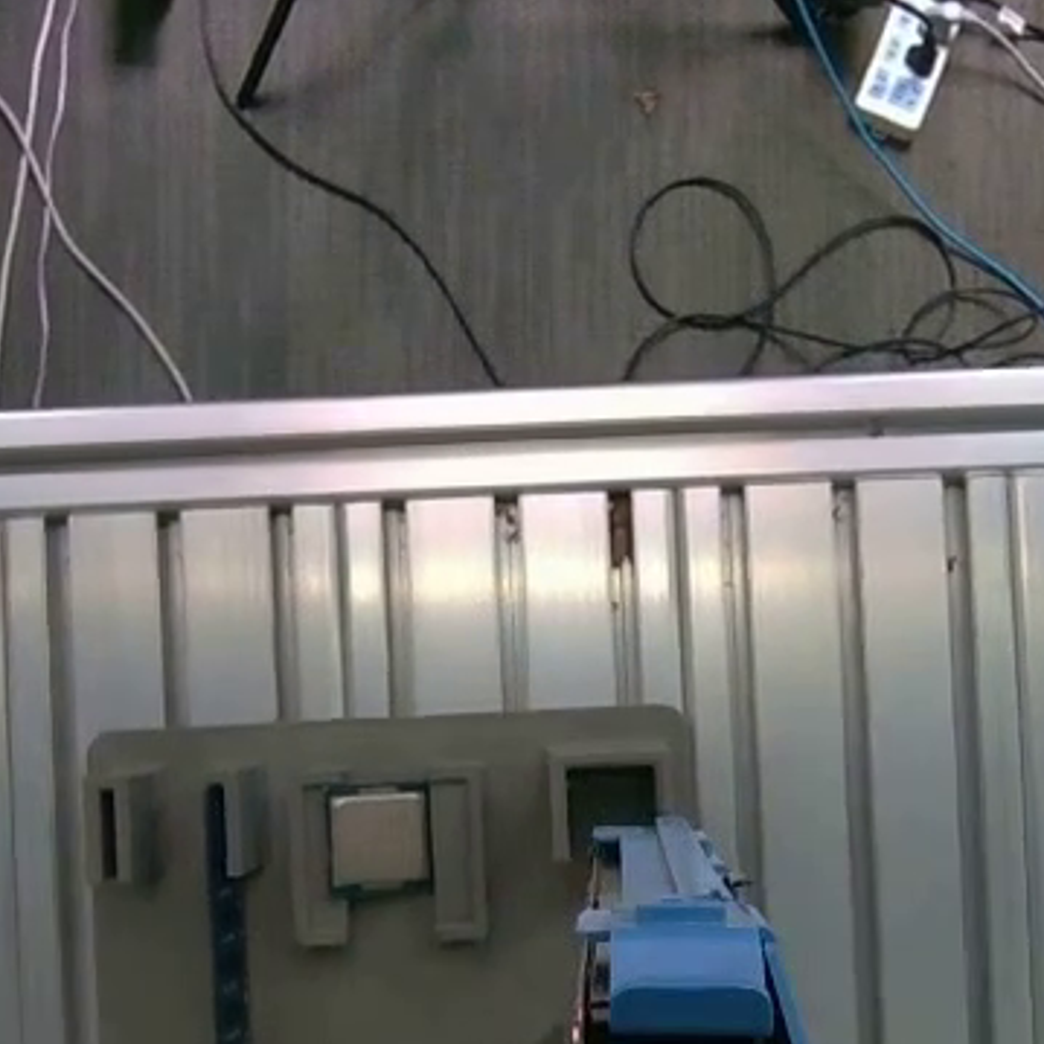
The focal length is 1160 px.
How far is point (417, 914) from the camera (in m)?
0.395
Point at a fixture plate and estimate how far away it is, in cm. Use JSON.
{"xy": [175, 993], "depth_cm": 39.3}
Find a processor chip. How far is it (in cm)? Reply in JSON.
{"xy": [382, 841], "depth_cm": 38.8}
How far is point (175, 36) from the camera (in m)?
1.257
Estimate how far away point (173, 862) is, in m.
0.393
